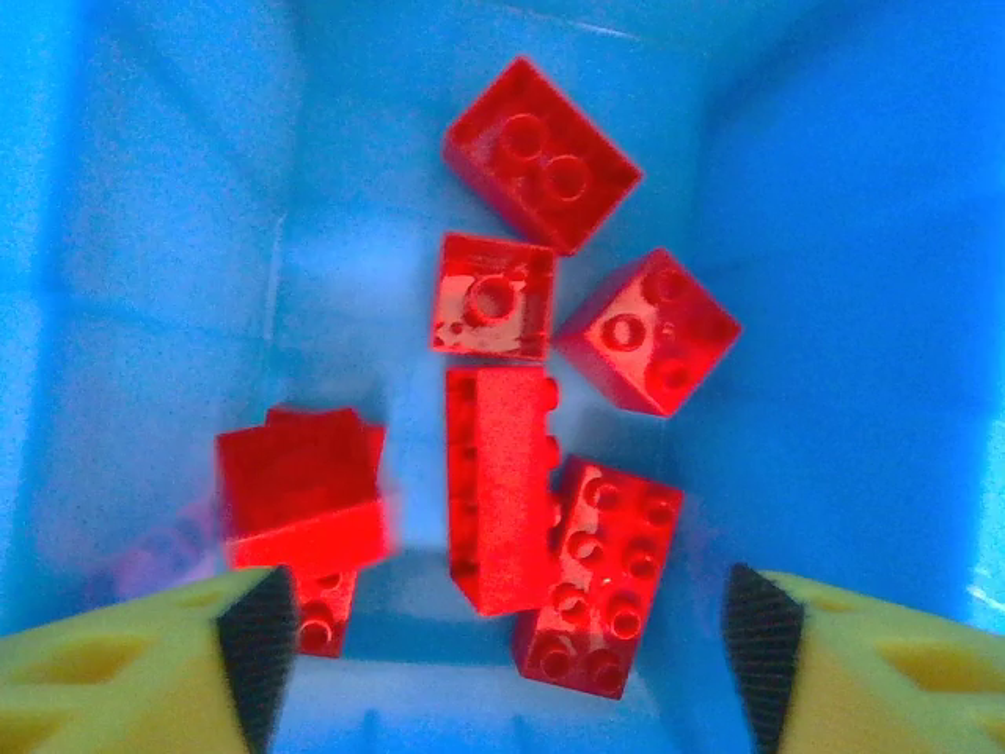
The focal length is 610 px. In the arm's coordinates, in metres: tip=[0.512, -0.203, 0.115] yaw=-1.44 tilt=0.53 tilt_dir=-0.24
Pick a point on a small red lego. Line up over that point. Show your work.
Small red lego: at (528, 153)
Where the gripper would land: (458, 511)
Error right in the picture ≈ 0.020 m
Error up in the picture ≈ 0.097 m
Picture right, in the arm's axes = (cos(yaw), sin(yaw)) = (cos(-1.44), sin(-1.44)) = (0.130, -0.991)
Picture up, in the arm's axes = (-sin(yaw), cos(yaw)) = (0.991, 0.130)
Move = error right × picture right + error up × picture up = 0.020 × (0.130, -0.991) + 0.097 × (0.991, 0.130) = (0.099, -0.007) m
Target = tip + move = (0.512, -0.203) + (0.099, -0.007) = (0.611, -0.210) m
Length of the move = √(0.099² + (-0.007)²) = 0.099 m
Lined up before moving (within 0.02 m)? 0.099 ≥ 0.02, so no
